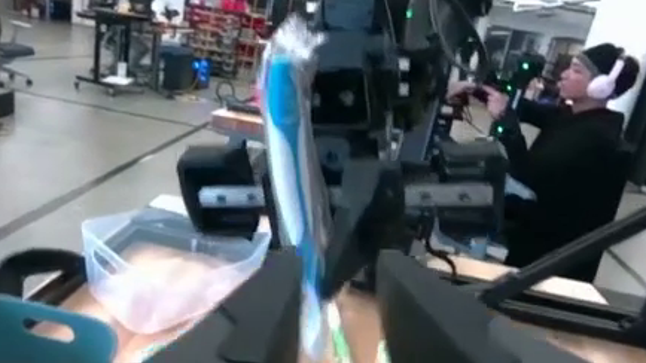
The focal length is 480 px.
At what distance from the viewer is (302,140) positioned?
0.524 ft

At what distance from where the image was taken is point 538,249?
1888 millimetres

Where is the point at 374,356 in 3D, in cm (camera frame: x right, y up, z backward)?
(5.6, -19.4, -53.3)

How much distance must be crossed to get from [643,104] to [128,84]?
5.529 meters

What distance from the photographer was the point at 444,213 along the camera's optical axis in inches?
10.98

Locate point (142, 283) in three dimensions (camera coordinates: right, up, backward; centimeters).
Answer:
(-18.9, -10.6, -49.1)

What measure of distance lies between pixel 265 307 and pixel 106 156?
3912mm

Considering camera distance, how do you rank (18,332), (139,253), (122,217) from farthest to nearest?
(139,253)
(122,217)
(18,332)

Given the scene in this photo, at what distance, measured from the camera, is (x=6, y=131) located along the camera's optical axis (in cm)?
378.7

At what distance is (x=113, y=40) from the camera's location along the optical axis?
5.545m

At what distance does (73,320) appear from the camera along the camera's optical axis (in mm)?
380

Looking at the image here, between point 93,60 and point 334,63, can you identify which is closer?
point 334,63

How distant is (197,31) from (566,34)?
3.924 m

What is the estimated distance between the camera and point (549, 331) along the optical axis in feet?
2.159

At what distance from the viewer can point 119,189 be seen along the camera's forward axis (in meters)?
3.060

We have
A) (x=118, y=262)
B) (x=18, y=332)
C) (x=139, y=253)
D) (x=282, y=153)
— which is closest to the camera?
(x=282, y=153)

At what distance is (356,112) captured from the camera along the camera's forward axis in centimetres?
27.4

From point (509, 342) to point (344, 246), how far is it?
163 mm

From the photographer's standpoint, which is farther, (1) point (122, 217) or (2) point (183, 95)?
(2) point (183, 95)

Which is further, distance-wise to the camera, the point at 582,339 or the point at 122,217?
the point at 582,339

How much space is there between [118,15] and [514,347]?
5.991 m

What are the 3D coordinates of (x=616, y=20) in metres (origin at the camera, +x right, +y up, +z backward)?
(2.824, 1.554, -4.794)

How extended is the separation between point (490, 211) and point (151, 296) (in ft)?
1.215
